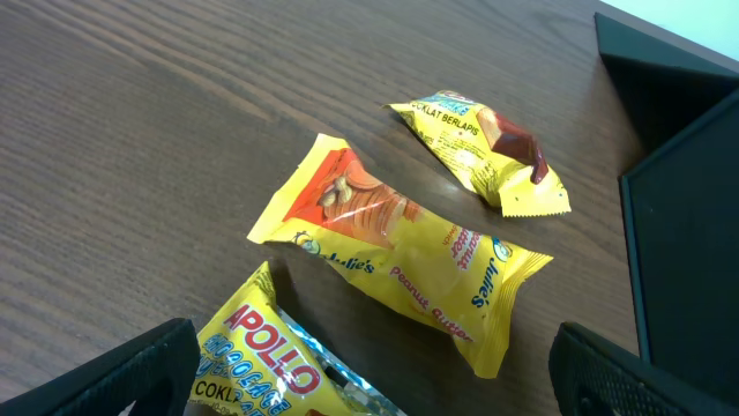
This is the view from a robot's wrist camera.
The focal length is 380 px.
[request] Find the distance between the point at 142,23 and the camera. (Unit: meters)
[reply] Roughly 0.217 meters.
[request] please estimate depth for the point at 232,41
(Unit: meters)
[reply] Its depth is about 0.228 meters.
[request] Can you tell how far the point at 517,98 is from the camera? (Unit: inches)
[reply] Approximately 10.7 inches.
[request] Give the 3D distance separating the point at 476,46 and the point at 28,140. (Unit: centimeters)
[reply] roughly 28.5 centimeters
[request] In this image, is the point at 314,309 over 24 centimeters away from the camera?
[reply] Nope.
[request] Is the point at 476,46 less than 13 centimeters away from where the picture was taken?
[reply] Nope.
